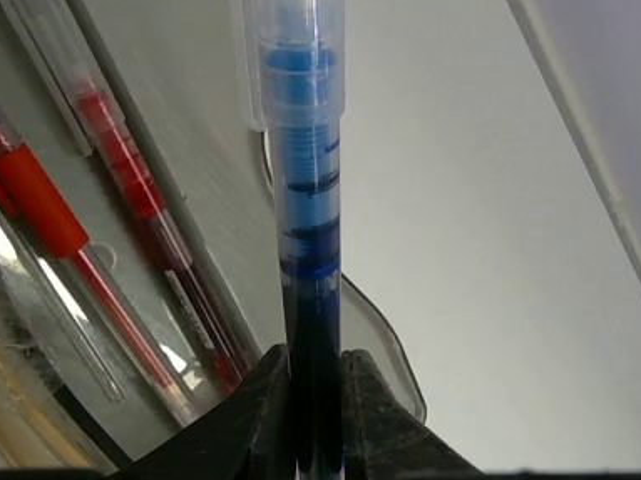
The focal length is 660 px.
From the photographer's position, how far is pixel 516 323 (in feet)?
1.177

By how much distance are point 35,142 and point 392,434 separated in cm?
12.6

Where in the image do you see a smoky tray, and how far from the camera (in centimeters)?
[183, 79], 20.8 centimeters

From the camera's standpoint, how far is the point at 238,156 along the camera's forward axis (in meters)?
0.223

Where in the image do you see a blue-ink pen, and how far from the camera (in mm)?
(305,131), 102 mm

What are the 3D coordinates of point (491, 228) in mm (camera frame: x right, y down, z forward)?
(89, -6, 339)

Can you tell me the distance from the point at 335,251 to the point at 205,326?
0.102 meters

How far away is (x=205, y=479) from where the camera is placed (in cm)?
7.5

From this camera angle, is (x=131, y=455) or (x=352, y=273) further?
(x=352, y=273)

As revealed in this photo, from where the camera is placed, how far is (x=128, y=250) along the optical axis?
0.617ft

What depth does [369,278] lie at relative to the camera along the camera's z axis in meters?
0.271

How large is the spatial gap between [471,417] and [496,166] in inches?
5.14

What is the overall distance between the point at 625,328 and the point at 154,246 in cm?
39.9

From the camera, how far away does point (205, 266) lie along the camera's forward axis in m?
0.205

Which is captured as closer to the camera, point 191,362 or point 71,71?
point 71,71

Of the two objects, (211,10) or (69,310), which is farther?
(211,10)

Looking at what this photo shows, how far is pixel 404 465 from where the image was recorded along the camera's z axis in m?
0.079

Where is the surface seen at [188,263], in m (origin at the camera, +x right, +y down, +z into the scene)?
(-0.039, 0.007, 0.197)

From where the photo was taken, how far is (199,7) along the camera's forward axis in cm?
21.3
